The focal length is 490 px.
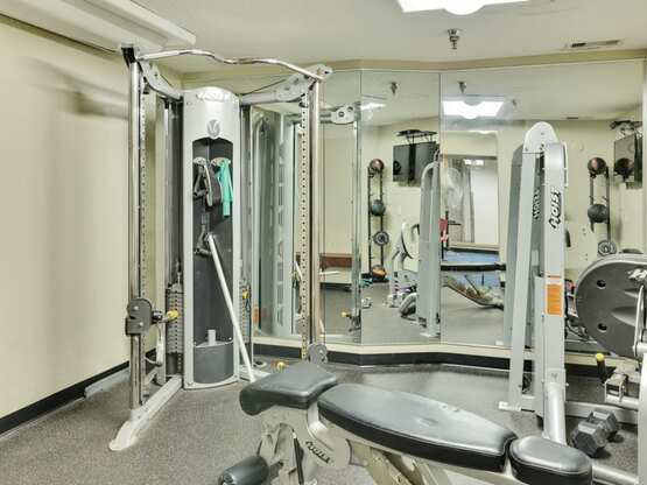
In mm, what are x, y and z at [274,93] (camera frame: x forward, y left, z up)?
(3172, 319, 970)

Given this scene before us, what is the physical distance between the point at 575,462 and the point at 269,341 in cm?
326

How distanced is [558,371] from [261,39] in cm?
282

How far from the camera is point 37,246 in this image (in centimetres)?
282

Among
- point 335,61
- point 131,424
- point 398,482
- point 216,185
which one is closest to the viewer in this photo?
point 398,482

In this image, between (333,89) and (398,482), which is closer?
(398,482)

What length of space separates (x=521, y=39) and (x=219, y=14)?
2.00 m

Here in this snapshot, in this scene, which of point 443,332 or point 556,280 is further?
point 443,332

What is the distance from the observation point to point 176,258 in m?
3.34

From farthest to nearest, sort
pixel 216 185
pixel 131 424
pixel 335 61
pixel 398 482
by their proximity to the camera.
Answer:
1. pixel 335 61
2. pixel 216 185
3. pixel 131 424
4. pixel 398 482

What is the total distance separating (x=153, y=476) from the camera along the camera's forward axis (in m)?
2.26

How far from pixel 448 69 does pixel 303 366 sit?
3.02m

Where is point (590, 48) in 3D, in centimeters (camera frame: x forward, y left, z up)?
(347, -191, 139)

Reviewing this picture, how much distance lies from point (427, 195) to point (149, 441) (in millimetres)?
2868

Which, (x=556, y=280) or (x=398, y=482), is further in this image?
(x=556, y=280)

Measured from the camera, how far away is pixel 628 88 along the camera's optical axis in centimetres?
361

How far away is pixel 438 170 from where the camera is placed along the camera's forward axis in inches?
162

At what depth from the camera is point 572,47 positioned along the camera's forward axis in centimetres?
345

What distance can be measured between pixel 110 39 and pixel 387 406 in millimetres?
2717

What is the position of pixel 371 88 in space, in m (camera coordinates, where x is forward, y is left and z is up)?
(3.99, -0.39, 1.27)

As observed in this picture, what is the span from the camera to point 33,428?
2.73 meters

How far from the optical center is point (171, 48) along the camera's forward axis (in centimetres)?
353

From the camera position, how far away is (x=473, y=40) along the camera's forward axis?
332 cm
